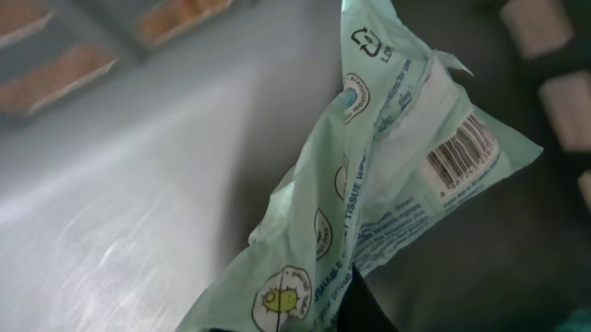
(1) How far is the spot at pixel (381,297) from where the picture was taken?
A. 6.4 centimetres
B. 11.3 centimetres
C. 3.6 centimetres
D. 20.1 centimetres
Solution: B
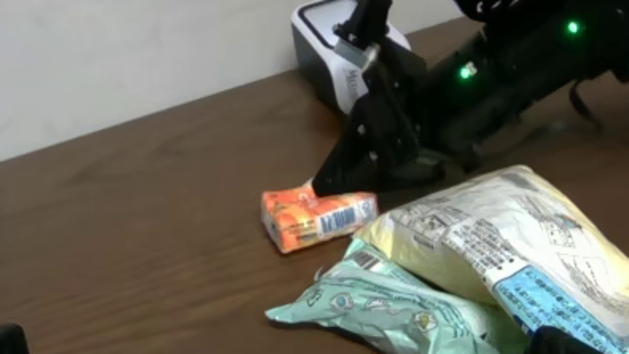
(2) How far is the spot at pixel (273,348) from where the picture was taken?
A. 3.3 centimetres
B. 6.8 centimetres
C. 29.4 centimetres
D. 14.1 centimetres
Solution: C
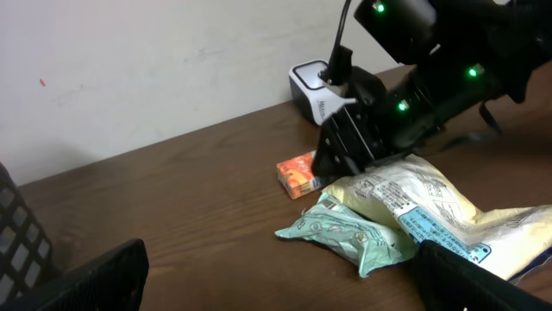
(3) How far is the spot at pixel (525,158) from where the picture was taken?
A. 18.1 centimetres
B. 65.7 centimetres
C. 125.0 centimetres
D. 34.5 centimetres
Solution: D
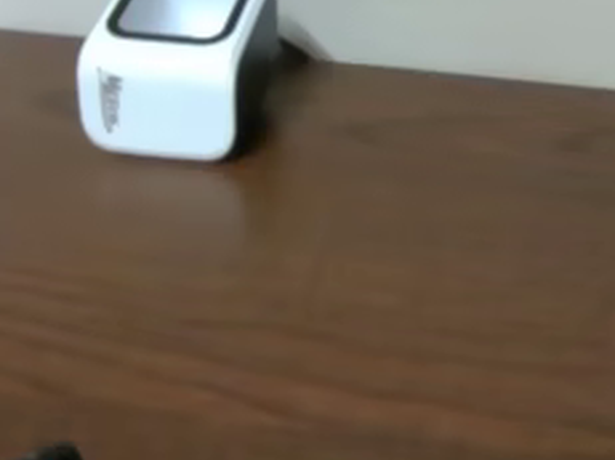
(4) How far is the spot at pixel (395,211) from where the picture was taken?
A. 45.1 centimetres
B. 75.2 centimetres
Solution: A
